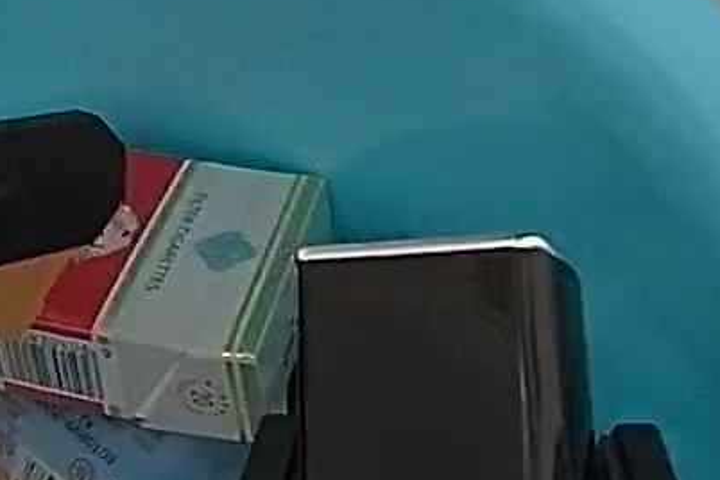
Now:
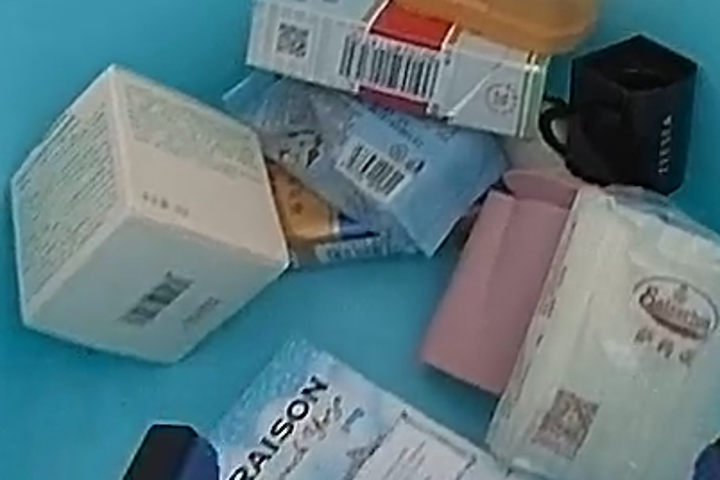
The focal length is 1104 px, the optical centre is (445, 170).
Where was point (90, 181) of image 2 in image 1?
out of view
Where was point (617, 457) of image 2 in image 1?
out of view
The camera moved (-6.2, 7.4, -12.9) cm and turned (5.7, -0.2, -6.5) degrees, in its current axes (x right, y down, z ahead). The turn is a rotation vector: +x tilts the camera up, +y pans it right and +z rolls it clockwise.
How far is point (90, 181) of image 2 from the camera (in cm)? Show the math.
In image 1: out of view, so can't triangulate
Estimated depth ≈ 29.5 cm
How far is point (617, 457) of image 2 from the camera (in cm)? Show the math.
In image 1: out of view, so can't triangulate
Estimated depth ≈ 27.2 cm
